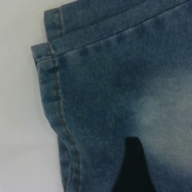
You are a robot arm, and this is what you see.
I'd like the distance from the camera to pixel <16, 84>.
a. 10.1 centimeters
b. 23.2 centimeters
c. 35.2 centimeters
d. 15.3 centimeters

b. 23.2 centimeters

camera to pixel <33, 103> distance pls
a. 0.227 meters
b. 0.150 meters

a. 0.227 meters

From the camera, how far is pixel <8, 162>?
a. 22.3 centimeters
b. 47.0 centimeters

a. 22.3 centimeters

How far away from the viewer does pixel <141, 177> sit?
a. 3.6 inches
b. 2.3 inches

a. 3.6 inches

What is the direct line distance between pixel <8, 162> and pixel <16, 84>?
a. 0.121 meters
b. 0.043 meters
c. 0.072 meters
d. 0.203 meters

c. 0.072 meters

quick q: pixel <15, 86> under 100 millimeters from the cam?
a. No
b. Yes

a. No

